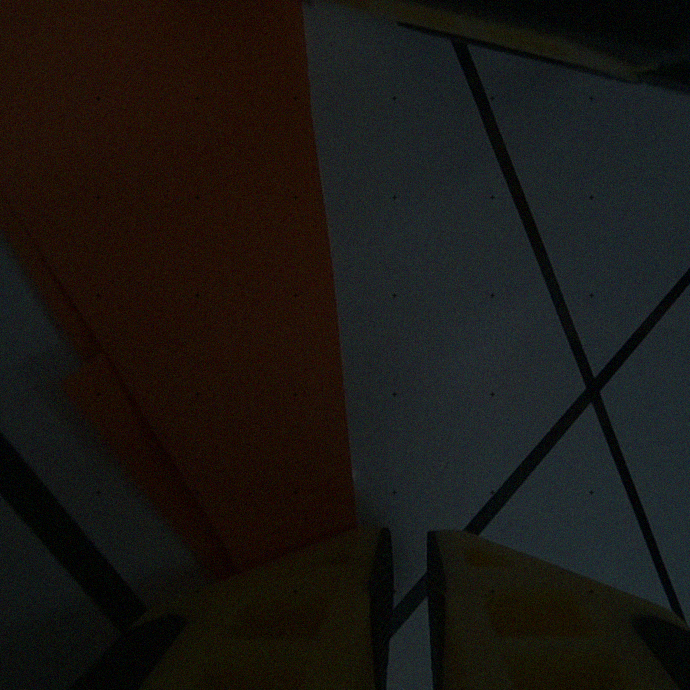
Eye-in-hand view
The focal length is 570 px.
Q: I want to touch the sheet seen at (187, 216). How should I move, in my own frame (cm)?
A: left: 3; up: 5; forward: 1
